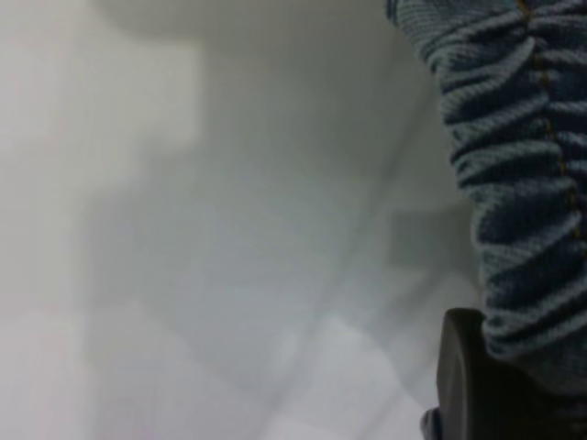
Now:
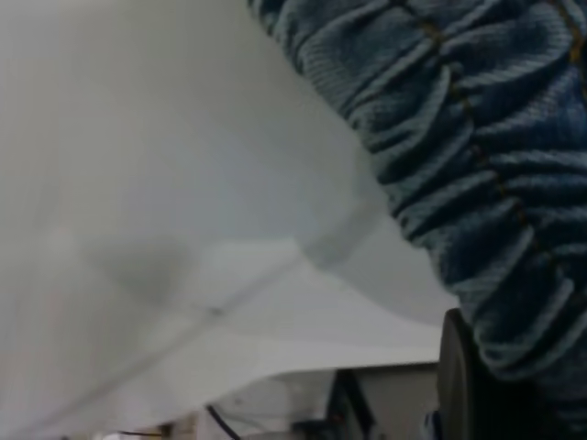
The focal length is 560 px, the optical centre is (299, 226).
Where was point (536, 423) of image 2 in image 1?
on the gripper
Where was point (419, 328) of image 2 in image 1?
out of view
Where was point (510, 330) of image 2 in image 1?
on the gripper
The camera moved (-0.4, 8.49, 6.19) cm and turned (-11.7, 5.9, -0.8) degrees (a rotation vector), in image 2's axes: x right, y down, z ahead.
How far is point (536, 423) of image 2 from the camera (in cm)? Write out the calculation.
Match in image 1: it moves with the camera, so can't triangulate
Depth ≈ 8.5 cm
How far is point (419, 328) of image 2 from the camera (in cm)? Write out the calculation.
Match in image 1: out of view, so can't triangulate
Depth ≈ 26.1 cm
